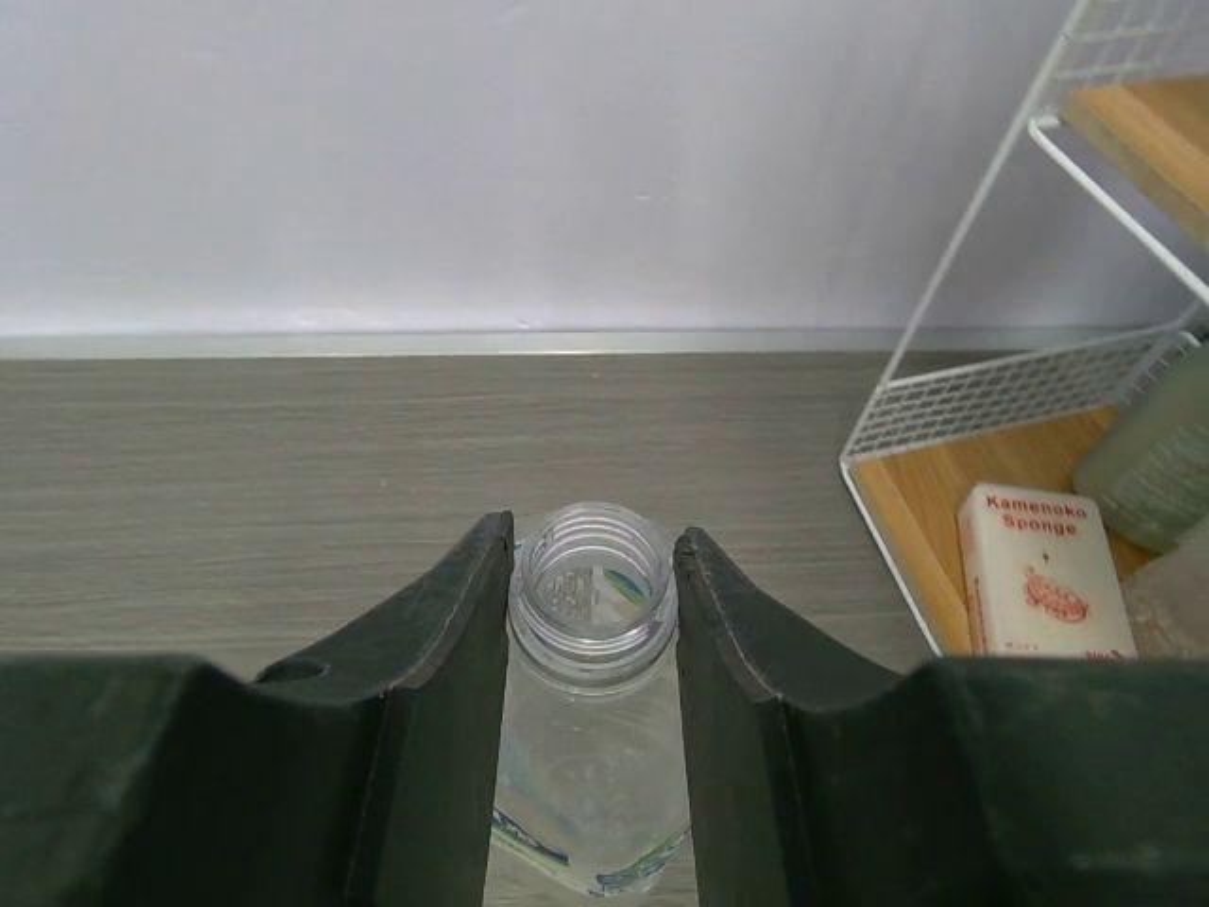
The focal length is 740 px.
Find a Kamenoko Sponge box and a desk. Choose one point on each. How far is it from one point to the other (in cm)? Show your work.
Kamenoko Sponge box: pixel (1030, 567), depth: about 38.6 cm
Desk: pixel (227, 492), depth: about 45.7 cm
Offset in the image plane: about 46.0 cm
Depth offset = 45.7 - 38.6 = 7.1 cm
Total distance = sqrt(offset in the image plane^2 + depth offset^2) = sqrt(46.0^2 + 7.1^2) = 46.5 cm
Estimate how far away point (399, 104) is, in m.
0.41
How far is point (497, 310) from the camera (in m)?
0.54
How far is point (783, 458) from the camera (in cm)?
47.5
